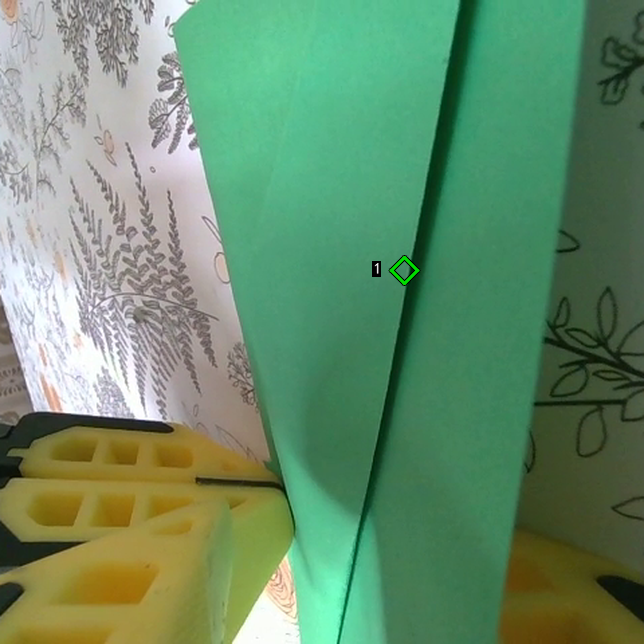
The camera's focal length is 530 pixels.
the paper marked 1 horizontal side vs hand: Right.
